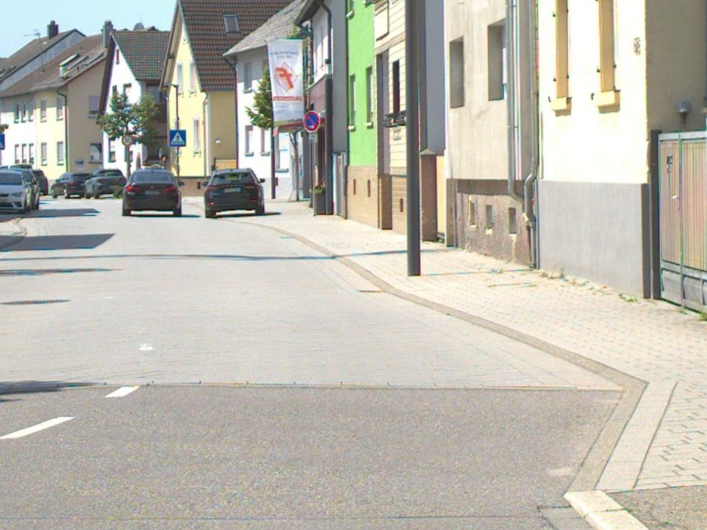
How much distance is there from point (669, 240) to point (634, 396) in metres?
10.3

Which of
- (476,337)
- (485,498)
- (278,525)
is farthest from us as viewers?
(476,337)

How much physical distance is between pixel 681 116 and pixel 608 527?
1555 cm

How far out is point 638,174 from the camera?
27720 mm

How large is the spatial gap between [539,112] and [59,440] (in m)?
20.9

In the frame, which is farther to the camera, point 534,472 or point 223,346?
point 223,346

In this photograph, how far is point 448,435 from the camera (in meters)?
14.0

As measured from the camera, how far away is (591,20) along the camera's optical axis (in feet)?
103

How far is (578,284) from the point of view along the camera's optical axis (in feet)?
94.2

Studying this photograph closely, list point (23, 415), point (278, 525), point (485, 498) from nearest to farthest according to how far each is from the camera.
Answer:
point (278, 525)
point (485, 498)
point (23, 415)

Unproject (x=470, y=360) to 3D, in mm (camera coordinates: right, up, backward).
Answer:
(841, -680, -18372)

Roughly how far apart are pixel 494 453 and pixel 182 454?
163cm

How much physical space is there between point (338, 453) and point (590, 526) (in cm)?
247

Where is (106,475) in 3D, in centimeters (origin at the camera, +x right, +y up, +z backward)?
(-120, -102, -1243)

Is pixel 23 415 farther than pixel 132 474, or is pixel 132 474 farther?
pixel 23 415

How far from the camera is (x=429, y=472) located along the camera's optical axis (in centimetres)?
1260

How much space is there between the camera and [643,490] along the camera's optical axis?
11.7 meters

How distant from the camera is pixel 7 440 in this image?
13.6 metres

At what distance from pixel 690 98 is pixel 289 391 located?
1117cm

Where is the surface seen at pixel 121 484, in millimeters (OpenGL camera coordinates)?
(-1089, -1021, -11993)

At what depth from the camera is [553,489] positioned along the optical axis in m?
12.1

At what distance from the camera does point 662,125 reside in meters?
26.5
